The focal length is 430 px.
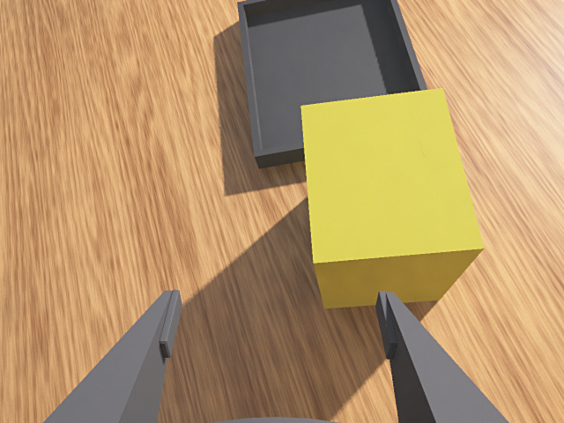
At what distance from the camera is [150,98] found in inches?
11.77

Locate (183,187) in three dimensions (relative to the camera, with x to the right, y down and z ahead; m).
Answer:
(-0.061, -0.015, 0.265)

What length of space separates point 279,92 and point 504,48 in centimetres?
14.6

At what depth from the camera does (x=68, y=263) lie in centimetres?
25.5

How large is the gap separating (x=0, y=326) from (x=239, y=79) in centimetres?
20.9

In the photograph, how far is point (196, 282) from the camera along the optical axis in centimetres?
23.8

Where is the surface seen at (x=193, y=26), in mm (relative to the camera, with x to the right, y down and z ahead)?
(-66, -138, 322)

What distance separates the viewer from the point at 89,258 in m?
0.254

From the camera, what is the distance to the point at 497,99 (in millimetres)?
260

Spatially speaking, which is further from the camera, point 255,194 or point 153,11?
point 153,11

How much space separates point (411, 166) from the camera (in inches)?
6.39

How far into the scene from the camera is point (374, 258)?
0.494ft

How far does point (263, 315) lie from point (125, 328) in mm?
76

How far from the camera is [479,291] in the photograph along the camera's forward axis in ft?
0.708

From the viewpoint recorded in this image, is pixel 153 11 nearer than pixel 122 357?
No

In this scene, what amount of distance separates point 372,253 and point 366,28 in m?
0.201
